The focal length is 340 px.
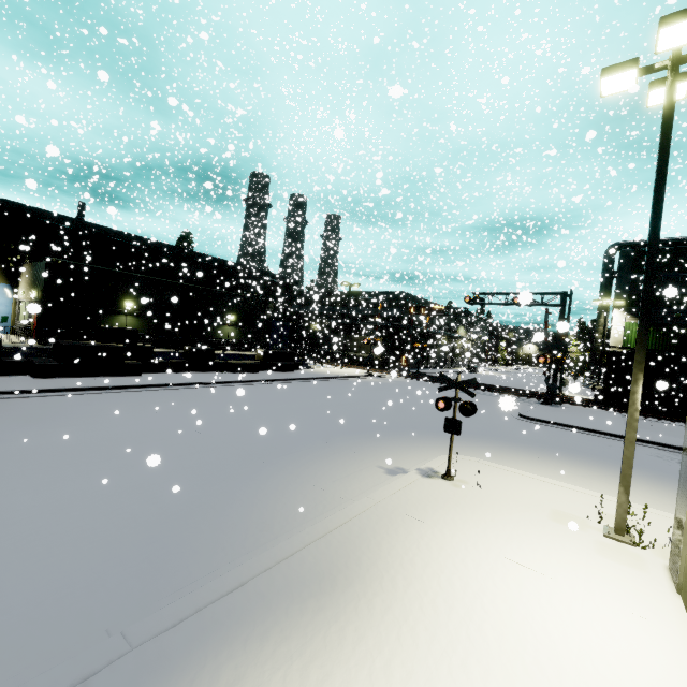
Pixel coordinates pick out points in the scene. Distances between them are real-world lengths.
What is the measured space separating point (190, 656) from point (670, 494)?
14.0m

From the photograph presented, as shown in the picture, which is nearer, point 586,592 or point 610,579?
point 586,592

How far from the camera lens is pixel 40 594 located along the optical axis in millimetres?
4598

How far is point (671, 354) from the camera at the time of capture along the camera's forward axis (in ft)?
90.3

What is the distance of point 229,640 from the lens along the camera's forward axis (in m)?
3.91

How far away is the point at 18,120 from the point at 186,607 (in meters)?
9.12

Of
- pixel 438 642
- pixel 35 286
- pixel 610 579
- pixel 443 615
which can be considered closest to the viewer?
pixel 438 642

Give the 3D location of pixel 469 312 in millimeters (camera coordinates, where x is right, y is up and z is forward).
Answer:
(14917, 3618, 40625)

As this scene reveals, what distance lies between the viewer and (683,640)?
460 cm

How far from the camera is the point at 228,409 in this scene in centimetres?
1590

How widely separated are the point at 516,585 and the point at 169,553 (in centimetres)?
560

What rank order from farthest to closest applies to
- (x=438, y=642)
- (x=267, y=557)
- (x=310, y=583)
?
(x=267, y=557) → (x=310, y=583) → (x=438, y=642)

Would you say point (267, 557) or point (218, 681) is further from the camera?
point (267, 557)

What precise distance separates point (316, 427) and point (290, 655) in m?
10.5

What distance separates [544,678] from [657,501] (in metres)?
9.42

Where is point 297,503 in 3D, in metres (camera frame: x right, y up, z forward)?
(-1.03, -3.62, 7.75)

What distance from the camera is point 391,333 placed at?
161 feet

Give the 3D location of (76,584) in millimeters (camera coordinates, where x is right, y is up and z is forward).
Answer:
(-3749, -3387, 4828)

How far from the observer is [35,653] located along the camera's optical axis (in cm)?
381

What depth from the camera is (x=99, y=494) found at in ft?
23.9

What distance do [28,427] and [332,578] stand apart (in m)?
11.4

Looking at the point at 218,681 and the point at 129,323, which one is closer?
the point at 218,681

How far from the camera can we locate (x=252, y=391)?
2120 cm
